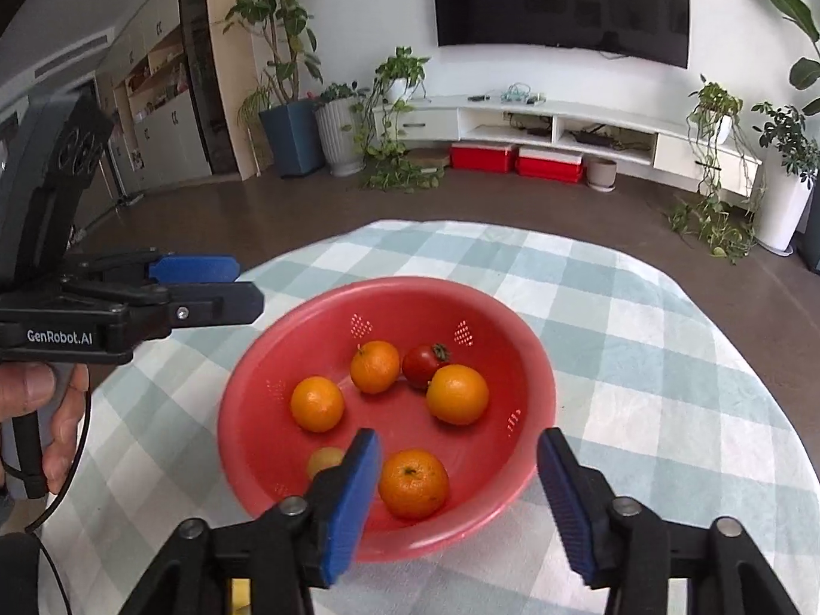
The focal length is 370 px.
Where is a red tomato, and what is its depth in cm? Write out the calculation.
Position in the image: (421, 361)
Opposite edges: (407, 381), (440, 344)
Apparent size = sqrt((440 - 407)^2 + (381 - 344)^2) = 50 px
True size: about 3.4 cm
Distance = focal length * true size / apparent size = 370 * 3.4 / 50 = 25.2 cm
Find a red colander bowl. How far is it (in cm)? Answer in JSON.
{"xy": [487, 457], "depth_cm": 20.0}
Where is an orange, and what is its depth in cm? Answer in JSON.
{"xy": [414, 482], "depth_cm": 17.7}
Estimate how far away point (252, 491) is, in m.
0.147
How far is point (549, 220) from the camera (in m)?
1.466
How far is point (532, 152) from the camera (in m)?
1.722
